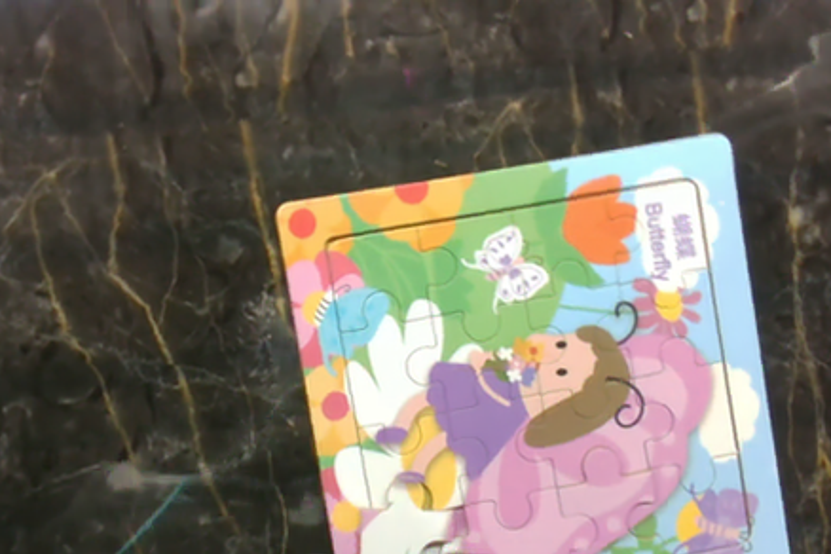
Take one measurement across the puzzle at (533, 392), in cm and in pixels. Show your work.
Real size ≈ 14.8 cm
Opposite edges: (314, 428), (760, 356)
Size in the image = √((760 − 314)² + (428 − 356)²) = 452 px
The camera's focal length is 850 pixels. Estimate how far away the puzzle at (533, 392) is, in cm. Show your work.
Depth = focal length × real size ÷ size in the image = 850 × 14.8 ÷ 452 = 27.8 cm
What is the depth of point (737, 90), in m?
0.281
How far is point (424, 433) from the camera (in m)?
0.273
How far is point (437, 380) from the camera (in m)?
0.273
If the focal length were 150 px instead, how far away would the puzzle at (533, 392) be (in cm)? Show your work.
Depth = focal length × real size ÷ size in the image = 150 × 14.8 ÷ 452 = 4.9 cm
